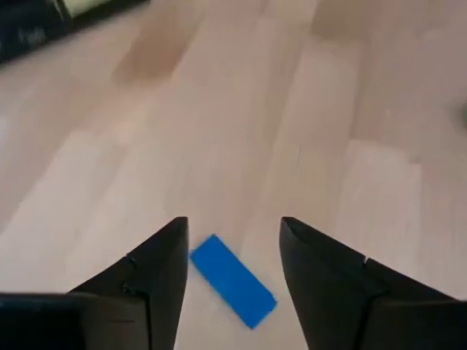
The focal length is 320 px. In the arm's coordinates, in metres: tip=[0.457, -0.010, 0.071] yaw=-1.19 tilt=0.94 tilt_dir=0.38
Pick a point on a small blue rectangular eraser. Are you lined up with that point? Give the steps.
Small blue rectangular eraser: pixel (233, 280)
Spot straight below the gripper: (216, 286)
Error right in the picture ≈ 0.009 m
Error up in the picture ≈ 0.004 m
Picture right, in the arm's axes = (cos(yaw), sin(yaw)) = (cos(-1.19), sin(-1.19)) = (0.372, -0.928)
Picture up, in the arm's axes = (-sin(yaw), cos(yaw)) = (0.928, 0.372)
Move = error right · picture right + error up · picture up = 0.009 · (0.372, -0.928) + 0.004 · (0.928, 0.372) = (0.007, -0.007) m
Goal = tip + move = (0.457, -0.010) + (0.007, -0.007) = (0.464, -0.017) m
Distance to move = √(0.007² + (-0.007)²) = 0.010 m
Lined up (within 0.02 m)? 0.010 < 0.02, so yes
